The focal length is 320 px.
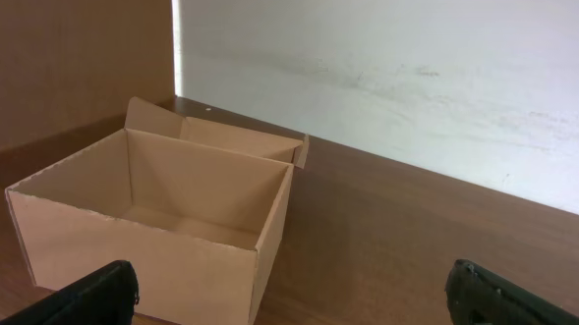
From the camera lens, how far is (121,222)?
8.85 inches

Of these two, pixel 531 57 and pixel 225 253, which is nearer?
pixel 225 253

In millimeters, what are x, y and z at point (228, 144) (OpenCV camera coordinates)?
(-89, -26, 472)

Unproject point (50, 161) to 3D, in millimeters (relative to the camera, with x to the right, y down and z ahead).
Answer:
(-336, -1, 451)

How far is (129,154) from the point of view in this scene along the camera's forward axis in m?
0.365

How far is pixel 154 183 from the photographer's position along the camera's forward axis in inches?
14.78

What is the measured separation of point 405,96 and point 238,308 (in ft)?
1.547

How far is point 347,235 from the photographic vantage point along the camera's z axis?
39.8cm

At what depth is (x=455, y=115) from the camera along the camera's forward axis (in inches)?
21.51

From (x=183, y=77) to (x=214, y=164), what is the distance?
0.490 metres

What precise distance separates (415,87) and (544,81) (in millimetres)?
187

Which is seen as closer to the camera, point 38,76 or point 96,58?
point 38,76

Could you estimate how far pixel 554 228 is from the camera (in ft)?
1.567

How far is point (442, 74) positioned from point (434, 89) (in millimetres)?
28

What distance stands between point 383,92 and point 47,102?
55.5 cm

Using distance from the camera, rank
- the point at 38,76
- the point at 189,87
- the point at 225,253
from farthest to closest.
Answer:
1. the point at 189,87
2. the point at 38,76
3. the point at 225,253

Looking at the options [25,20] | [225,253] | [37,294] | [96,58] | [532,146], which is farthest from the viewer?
[96,58]

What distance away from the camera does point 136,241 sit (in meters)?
0.229

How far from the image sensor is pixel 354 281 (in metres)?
0.333

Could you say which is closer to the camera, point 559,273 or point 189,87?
point 559,273

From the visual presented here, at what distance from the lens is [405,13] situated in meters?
0.517

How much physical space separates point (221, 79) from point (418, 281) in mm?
569

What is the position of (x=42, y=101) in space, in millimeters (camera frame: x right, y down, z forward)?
(-377, -93, 490)
